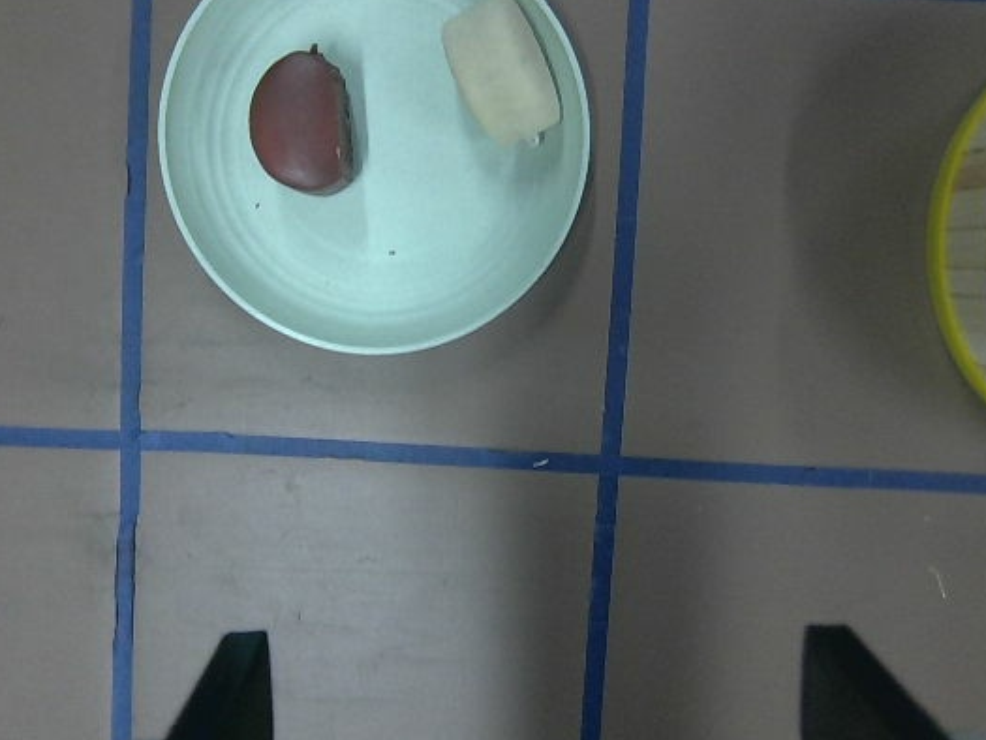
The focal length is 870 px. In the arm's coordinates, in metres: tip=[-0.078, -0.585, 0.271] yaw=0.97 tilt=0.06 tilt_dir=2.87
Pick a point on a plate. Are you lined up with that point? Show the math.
Plate: pixel (397, 263)
Spot straight below the gripper: (499, 424)
Offset right in the picture ≈ -0.050 m
Offset up in the picture ≈ 0.082 m
Picture right, in the arm's axes = (cos(yaw), sin(yaw)) = (cos(0.97), sin(0.97)) = (0.565, 0.825)
Picture up, in the arm's axes = (-sin(yaw), cos(yaw)) = (-0.825, 0.565)
Move = offset right * picture right + offset up * picture up = -0.050 * (0.565, 0.825) + 0.082 * (-0.825, 0.565) = (-0.096, 0.005) m
Goal = tip + move = (-0.078, -0.585) + (-0.096, 0.005) = (-0.174, -0.580) m
Distance to move = sqrt((-0.096)^2 + 0.005^2) = 0.096 m
Lined up (within 0.02 m)? 0.096 >= 0.02, so no
